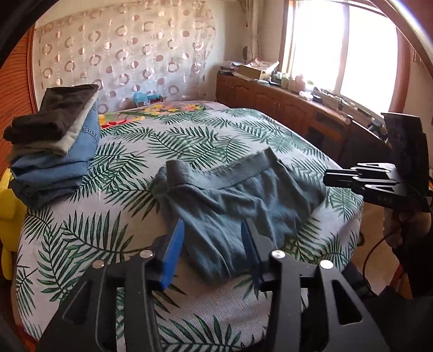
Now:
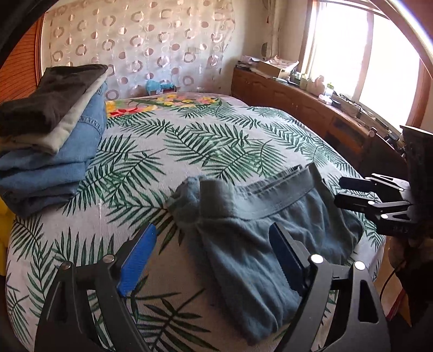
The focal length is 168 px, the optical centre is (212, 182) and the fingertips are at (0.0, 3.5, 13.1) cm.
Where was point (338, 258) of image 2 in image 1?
[293, 221]
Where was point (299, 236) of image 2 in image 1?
[250, 202]
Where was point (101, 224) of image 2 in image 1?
[100, 205]
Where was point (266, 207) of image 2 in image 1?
[223, 182]
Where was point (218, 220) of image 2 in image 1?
[178, 186]
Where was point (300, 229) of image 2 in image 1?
[251, 197]
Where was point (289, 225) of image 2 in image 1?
[241, 194]
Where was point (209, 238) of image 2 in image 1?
[173, 201]
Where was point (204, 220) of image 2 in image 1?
[169, 188]
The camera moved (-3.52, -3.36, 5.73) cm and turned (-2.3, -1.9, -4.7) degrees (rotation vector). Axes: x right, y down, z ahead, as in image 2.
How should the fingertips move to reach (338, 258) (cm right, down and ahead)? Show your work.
Match in image 1: (293, 221)
Lens distortion: too large to triangulate
Estimated depth ≈ 13.6 cm
Right of the camera ≈ 14.5 cm
Down from the camera ≈ 8.8 cm
From the fingertips = (right, down, depth) − fingertips = (14.5, 8.8, 13.6) − (0.0, 3.5, 13.1) = (14.5, 5.3, 0.5) cm
Would closing now pinch that exact spot? no
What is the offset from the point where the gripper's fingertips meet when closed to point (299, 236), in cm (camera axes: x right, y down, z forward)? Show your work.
Match in image 1: (250, 202)
Lens distortion: too large to triangulate
Estimated depth ≈ 14.8 cm
Right of the camera ≈ 8.9 cm
Down from the camera ≈ 5.5 cm
From the fingertips = (right, down, depth) − fingertips = (8.9, 5.5, 14.8) − (0.0, 3.5, 13.1) = (8.9, 2.0, 1.7) cm
Would closing now pinch that exact spot? no
